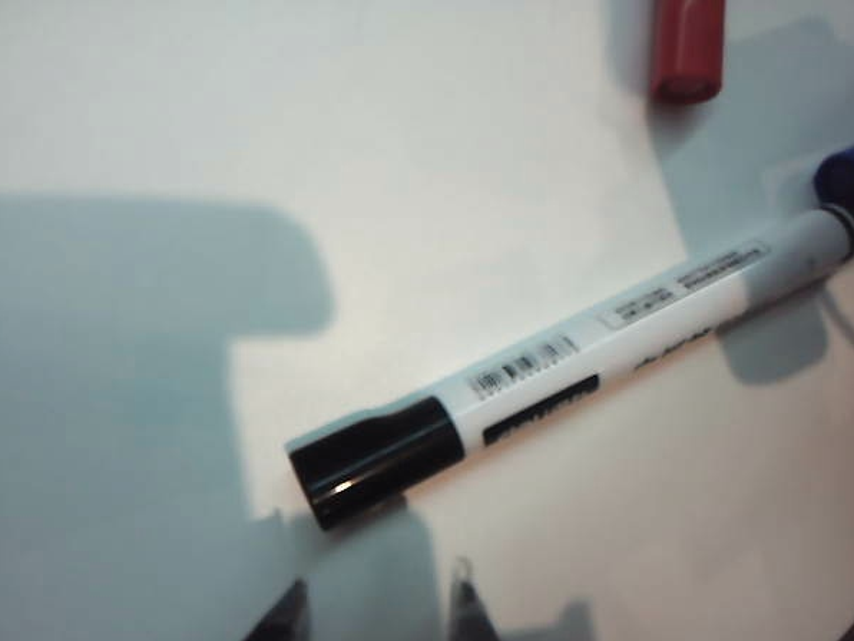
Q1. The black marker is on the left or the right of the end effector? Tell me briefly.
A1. Confirmed: right.

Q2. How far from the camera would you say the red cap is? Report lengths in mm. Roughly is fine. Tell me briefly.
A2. Close to 143 mm.

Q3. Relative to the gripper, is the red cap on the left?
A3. no

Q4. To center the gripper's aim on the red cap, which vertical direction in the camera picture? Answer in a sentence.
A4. Move the hand up.

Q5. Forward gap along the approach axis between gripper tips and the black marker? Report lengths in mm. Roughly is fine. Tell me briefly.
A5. The black marker: 48 mm.

